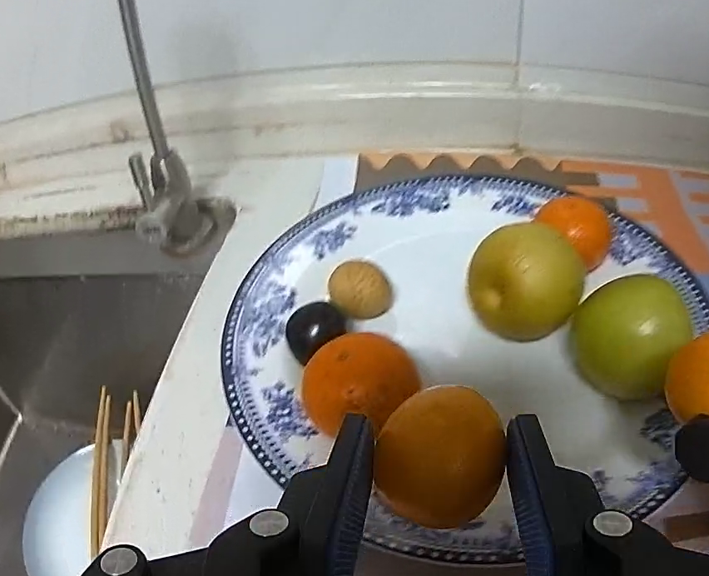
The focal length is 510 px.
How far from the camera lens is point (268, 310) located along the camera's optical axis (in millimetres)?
228

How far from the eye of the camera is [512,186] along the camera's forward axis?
0.919 feet

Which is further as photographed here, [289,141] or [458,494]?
[289,141]

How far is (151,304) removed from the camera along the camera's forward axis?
1.037ft

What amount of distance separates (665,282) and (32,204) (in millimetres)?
460

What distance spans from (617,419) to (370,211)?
0.551ft

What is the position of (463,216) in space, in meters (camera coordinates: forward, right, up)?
(0.272, 0.058, 0.039)

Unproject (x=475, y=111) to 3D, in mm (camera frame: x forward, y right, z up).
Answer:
(326, 79, 120)

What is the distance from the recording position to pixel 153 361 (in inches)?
13.99

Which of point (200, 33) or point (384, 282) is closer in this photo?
point (384, 282)

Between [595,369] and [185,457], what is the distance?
16.0cm

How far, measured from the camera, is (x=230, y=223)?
0.322 m

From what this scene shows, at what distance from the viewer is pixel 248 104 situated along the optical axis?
0.346 m

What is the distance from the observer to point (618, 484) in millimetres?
145

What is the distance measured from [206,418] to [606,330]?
0.159 m

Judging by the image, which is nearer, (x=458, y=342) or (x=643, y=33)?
(x=458, y=342)

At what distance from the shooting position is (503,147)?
0.338 m

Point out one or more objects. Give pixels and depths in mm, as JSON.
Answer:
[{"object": "faucet", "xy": [146, 82], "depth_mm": 257}, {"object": "plate", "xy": [270, 315], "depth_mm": 225}]
